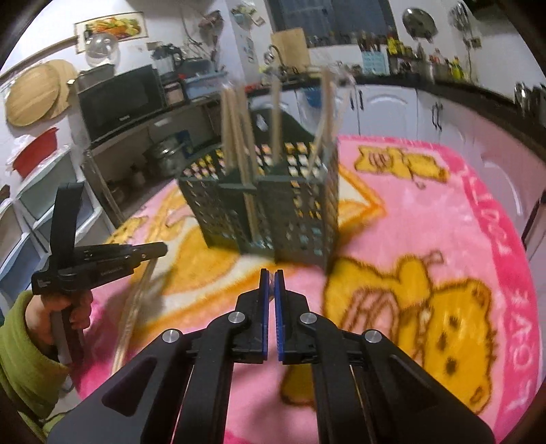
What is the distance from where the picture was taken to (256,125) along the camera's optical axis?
0.736 ft

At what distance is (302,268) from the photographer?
228 mm

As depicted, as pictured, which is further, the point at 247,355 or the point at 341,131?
the point at 341,131

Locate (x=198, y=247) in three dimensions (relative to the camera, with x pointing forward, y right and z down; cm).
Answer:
(29.6, -10.8, 3.4)

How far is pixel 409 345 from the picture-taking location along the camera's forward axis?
12.9 centimetres

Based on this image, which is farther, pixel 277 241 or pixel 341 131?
pixel 341 131

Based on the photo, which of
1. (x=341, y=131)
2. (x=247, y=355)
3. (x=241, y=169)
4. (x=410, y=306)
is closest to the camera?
(x=247, y=355)

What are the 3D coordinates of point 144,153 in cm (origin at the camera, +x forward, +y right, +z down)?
(98.2, -71.5, -40.3)

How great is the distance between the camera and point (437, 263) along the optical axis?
0.586 feet

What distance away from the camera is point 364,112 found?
1.109m

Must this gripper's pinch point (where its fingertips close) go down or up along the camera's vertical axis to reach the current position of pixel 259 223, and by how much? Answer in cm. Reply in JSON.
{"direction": "up", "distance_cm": 3.7}

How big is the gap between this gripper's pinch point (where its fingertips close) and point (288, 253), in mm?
103

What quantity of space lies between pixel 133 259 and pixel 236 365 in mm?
150

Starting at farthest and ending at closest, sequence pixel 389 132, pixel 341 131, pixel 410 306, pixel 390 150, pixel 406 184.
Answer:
pixel 341 131 > pixel 389 132 > pixel 390 150 > pixel 406 184 > pixel 410 306

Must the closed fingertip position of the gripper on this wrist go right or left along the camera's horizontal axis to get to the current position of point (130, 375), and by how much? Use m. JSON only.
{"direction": "left", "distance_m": 0.047}

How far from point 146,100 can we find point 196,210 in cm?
86.7

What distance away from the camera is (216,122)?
159.8cm

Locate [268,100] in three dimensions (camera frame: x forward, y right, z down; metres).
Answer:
(1.333, -0.020, -0.895)

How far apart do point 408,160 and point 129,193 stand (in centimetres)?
129.9

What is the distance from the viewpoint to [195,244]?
0.303 metres

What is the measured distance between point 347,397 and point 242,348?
1.65 inches

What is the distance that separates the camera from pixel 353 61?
125.5 cm

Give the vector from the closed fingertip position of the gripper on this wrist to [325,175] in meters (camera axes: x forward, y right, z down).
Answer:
(0.027, 0.041, -0.074)

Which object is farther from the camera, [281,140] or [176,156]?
[176,156]

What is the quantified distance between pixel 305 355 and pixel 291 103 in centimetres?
151.2

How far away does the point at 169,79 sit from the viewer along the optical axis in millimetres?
865

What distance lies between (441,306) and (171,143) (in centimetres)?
120.6
